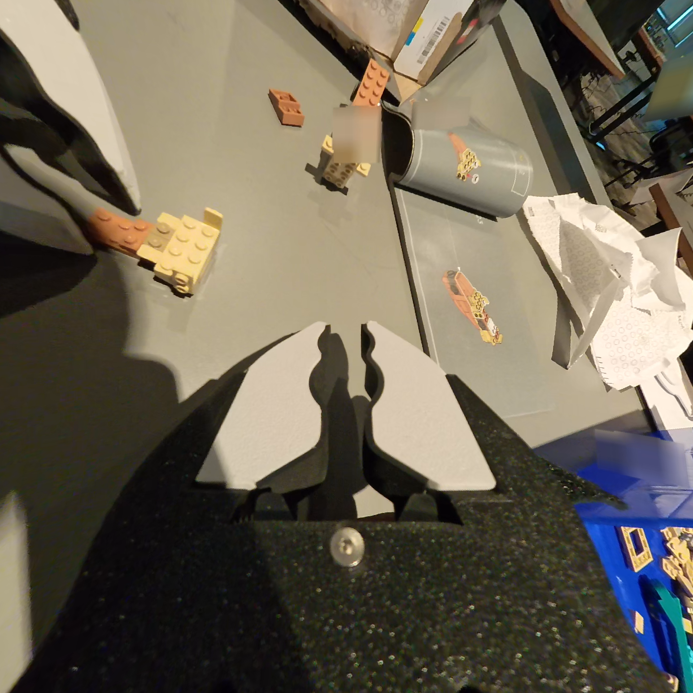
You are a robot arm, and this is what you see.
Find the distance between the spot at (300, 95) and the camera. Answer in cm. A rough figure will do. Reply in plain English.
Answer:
The range from the camera to the spot at (300, 95) is 22cm.
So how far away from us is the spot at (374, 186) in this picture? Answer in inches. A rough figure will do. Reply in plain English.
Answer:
The spot at (374, 186) lies at roughly 9in from the camera.
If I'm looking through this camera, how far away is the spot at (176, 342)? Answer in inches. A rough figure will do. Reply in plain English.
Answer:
The spot at (176, 342) sits 5in from the camera.
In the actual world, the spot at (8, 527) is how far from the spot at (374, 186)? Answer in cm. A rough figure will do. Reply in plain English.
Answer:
The vector from the spot at (8, 527) to the spot at (374, 186) has a length of 26cm.
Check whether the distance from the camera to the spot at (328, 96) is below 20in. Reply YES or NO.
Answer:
YES
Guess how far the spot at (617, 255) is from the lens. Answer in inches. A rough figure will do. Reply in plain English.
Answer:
From the lens, the spot at (617, 255) is about 11in away.
